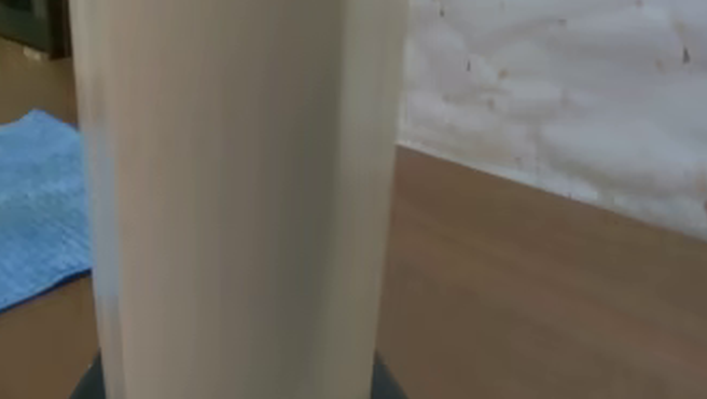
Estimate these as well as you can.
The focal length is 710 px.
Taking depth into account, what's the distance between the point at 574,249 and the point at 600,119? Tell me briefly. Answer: About 9.6 cm.
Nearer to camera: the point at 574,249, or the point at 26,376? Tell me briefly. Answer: the point at 26,376
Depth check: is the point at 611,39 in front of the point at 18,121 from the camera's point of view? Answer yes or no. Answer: yes
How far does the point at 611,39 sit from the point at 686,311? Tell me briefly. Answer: About 17.7 cm apart.
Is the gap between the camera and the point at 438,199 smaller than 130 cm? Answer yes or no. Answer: yes
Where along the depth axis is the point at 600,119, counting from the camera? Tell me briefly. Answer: About 50.6 cm from the camera.
